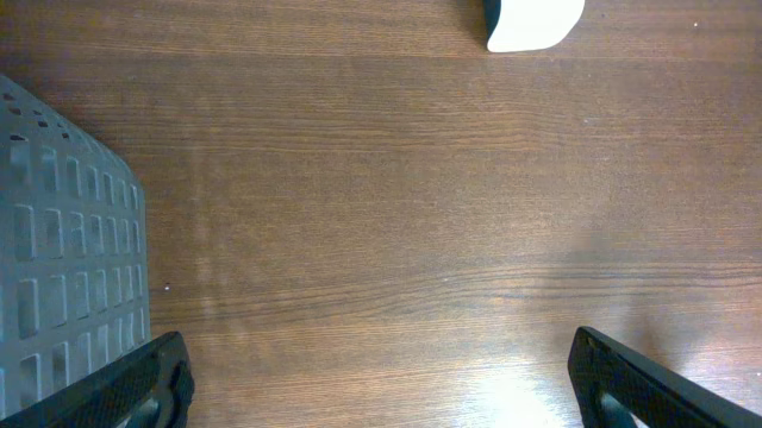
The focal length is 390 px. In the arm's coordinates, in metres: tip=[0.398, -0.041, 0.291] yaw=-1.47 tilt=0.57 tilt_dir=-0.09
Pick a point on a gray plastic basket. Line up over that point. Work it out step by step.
Gray plastic basket: pixel (73, 208)
Spot straight below the gripper: (343, 278)
Offset right in the image ~ -0.175 m
Offset up in the image ~ 0.050 m
Image right, in the arm's axes = (cos(yaw), sin(yaw)) = (cos(-1.47), sin(-1.47)) = (0.101, -0.995)
Image up, in the arm's axes = (-sin(yaw), cos(yaw)) = (0.995, 0.101)
Move = offset right * image right + offset up * image up = -0.175 * (0.101, -0.995) + 0.050 * (0.995, 0.101) = (0.032, 0.179) m
Target = tip + move = (0.398, -0.041) + (0.032, 0.179) = (0.430, 0.138) m
Length of the move = sqrt(0.032**2 + 0.179**2) = 0.182 m
Already lined up (within 0.02 m)? 0.182 >= 0.02, so no
